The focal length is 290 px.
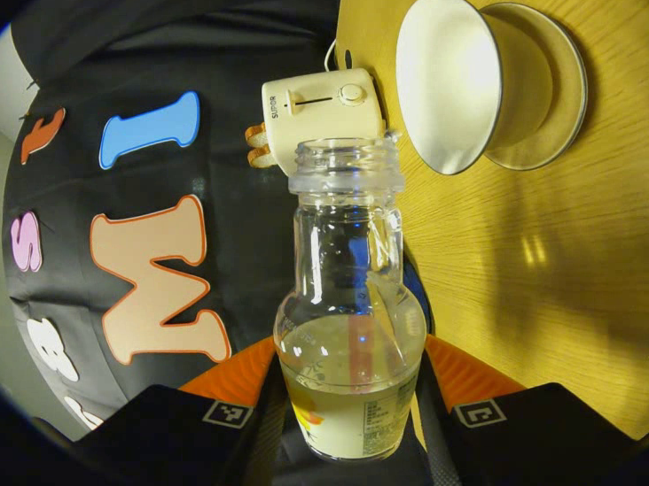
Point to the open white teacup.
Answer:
(450, 81)

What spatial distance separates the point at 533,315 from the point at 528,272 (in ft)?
0.112

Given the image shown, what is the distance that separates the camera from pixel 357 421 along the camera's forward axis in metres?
0.091

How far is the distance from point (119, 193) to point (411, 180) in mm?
557

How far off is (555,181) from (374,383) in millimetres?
142

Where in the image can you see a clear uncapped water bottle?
(350, 310)

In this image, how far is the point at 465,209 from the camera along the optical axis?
0.212 m

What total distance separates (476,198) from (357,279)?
0.509 ft

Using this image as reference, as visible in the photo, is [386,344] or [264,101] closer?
[386,344]

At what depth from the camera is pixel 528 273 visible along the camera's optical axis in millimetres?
146

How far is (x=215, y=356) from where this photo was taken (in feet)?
1.554

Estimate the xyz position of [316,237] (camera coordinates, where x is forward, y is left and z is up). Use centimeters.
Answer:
(8.9, 0.3, 0.2)

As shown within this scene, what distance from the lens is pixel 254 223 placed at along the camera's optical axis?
0.506m

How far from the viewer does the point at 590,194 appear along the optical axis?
89 millimetres

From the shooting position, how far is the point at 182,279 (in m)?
0.475

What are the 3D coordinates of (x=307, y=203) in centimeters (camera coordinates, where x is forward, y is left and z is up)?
(8.8, 0.6, 1.4)

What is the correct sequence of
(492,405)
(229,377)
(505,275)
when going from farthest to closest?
1. (505,275)
2. (229,377)
3. (492,405)

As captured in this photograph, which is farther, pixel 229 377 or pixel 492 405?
pixel 229 377

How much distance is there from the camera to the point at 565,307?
0.114m
